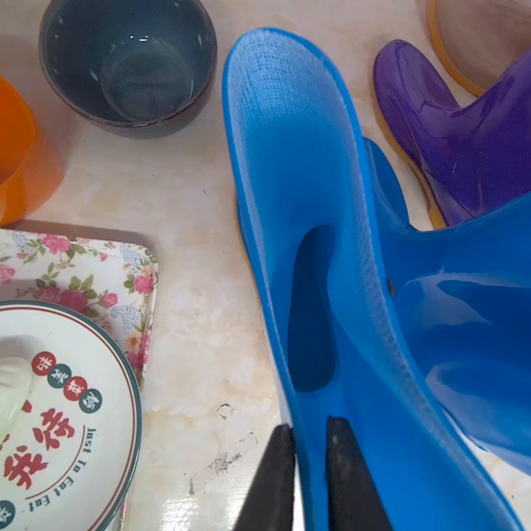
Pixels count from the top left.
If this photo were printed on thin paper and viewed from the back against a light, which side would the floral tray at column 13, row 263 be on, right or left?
right
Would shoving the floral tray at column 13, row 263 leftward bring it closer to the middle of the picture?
no
